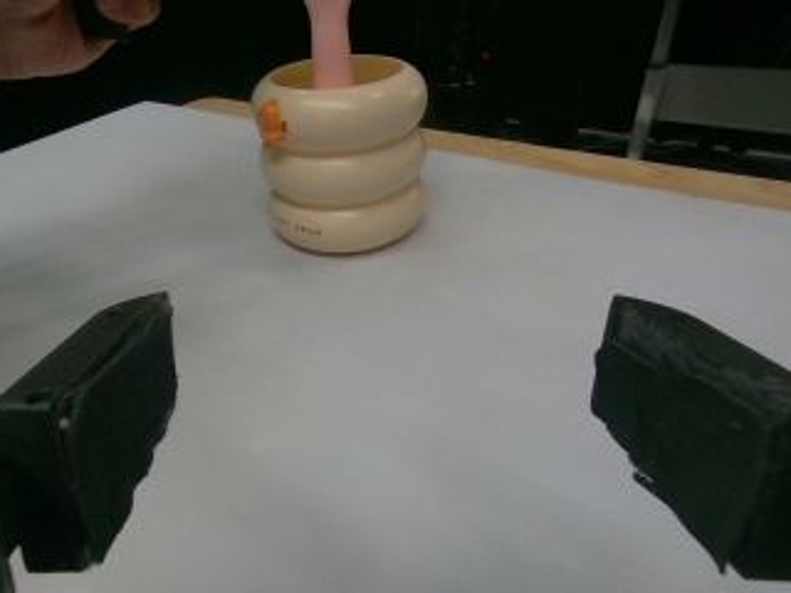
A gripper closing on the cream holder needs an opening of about 9.3 centimeters.
